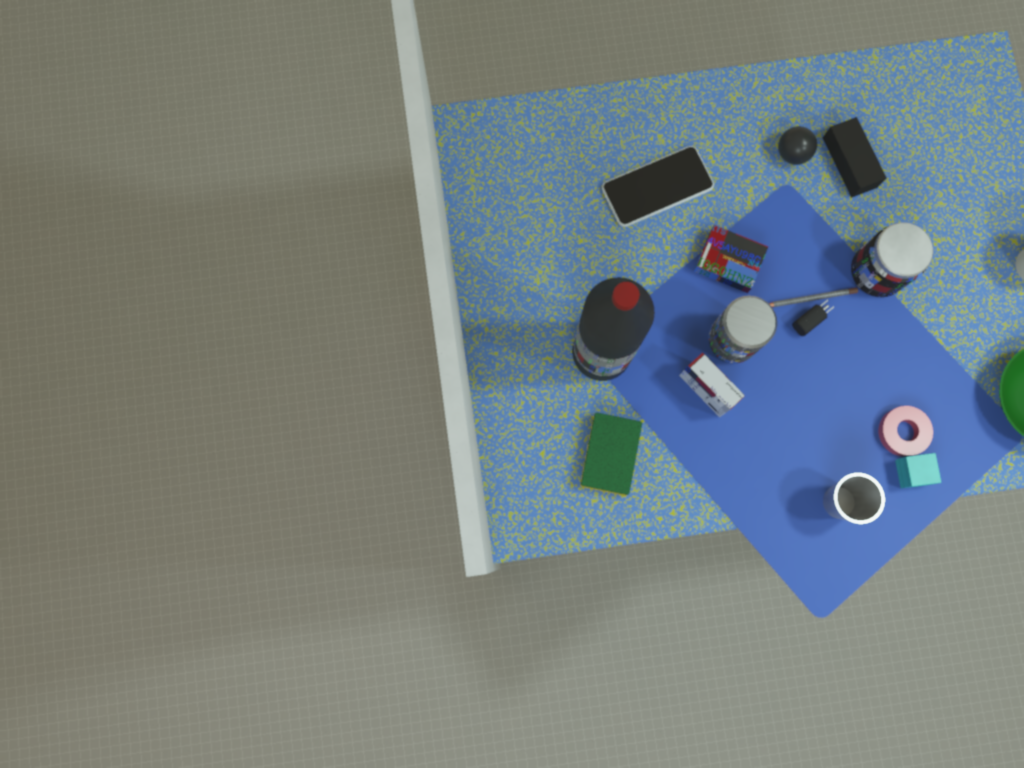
[INFO] the box near column 854, row 157/the point at column 605, row 738 closer to camera: the box near column 854, row 157
[INFO] the phone near column 657, row 186 observed depth: 1.49 meters
[INFO] the cube near column 918, row 470 or the point at column 379, row 346 farther away: the point at column 379, row 346
[INFO] the point at column 595, row 413 camera range: 1.41 meters
[INFO] depth of the point at column 736, row 338: 1.34 meters
[INFO] additional distance the point at column 246, row 104 beyond the point at column 627, row 434: 1.09 meters
